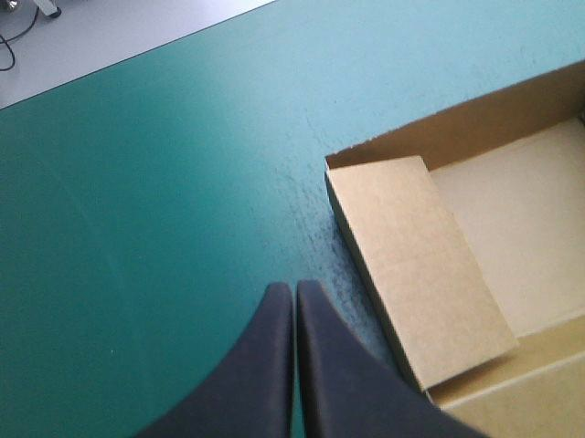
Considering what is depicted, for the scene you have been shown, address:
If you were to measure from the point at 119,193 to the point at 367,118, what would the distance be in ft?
0.964

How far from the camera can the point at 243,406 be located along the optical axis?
0.065m

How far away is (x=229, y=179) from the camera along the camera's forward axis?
0.503 meters

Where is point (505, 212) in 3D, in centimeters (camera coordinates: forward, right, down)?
(43.8, 20.9, 1.5)

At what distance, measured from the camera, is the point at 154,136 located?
0.539 m

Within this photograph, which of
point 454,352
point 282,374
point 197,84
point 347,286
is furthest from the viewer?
point 197,84

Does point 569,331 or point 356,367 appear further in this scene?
point 569,331

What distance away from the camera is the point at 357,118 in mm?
507

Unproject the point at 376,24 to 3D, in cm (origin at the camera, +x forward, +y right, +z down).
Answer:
(55.3, 10.6, -21.0)

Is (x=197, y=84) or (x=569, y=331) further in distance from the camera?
(x=197, y=84)

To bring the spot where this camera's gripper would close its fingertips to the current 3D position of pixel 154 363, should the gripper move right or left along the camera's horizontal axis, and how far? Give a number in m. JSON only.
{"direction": "left", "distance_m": 0.132}

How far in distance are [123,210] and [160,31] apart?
1.907 ft

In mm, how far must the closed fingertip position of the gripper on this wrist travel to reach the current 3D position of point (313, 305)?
22

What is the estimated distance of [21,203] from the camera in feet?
1.740

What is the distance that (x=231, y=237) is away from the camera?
47.6 centimetres

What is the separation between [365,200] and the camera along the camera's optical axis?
0.358m

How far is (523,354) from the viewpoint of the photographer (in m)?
0.344

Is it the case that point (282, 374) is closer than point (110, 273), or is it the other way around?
point (282, 374)

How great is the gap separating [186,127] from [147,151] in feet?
0.173

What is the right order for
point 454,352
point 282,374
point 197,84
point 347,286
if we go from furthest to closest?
point 197,84
point 347,286
point 454,352
point 282,374

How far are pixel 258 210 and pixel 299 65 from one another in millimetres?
191

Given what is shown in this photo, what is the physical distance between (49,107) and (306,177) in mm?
346

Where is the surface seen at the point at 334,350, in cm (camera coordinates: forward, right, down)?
(8.2, 0.8, 2.8)

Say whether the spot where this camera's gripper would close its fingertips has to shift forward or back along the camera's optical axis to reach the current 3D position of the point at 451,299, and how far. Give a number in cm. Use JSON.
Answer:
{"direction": "forward", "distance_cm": 22.6}

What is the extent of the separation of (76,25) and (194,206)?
739 mm

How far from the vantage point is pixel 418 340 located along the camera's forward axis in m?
0.326

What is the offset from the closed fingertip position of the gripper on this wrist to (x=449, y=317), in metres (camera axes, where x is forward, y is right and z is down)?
(0.220, 0.118, 0.059)
